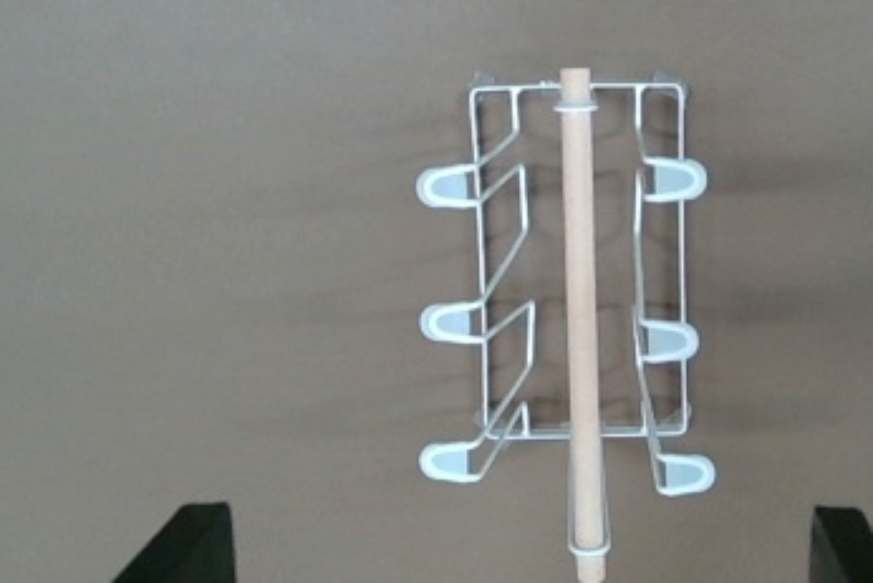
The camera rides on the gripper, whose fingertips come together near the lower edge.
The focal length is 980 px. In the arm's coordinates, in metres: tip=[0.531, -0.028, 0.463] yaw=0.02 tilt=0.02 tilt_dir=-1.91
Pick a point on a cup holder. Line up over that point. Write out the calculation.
Cup holder: pixel (571, 324)
Going straight down, the gripper lands at: (565, 264)
Offset right in the image ≈ 0.001 m
Offset up in the image ≈ -0.028 m
Image right, in the arm's axes = (cos(yaw), sin(yaw)) = (cos(0.02), sin(0.02)) = (1.000, 0.020)
Image up, in the arm's axes = (-sin(yaw), cos(yaw)) = (-0.020, 1.000)
Move = offset right · image right + offset up · image up = 0.001 · (1.000, 0.020) + (-0.028) · (-0.020, 1.000) = (0.002, -0.028) m
Goal = tip + move = (0.531, -0.028) + (0.002, -0.028) = (0.533, -0.056) m
Length of the move = √(0.002² + (-0.028)²) = 0.028 m
Already lined up (within 0.02 m)? 0.028 ≥ 0.02, so no
